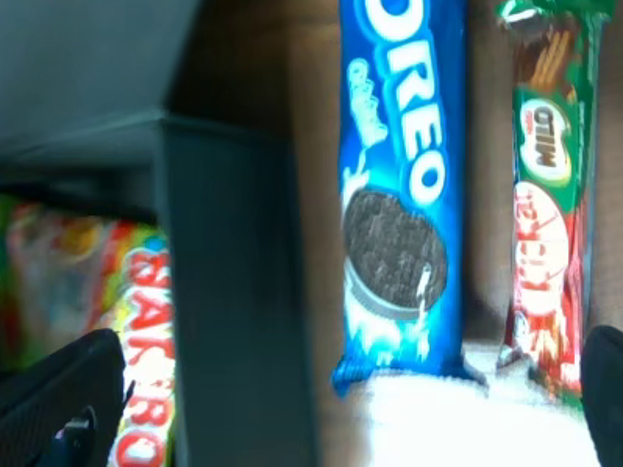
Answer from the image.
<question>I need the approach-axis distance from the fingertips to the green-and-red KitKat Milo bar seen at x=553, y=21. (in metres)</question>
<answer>0.105 metres</answer>
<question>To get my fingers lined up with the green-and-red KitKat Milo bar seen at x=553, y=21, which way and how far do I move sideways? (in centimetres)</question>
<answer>6.9 centimetres right</answer>
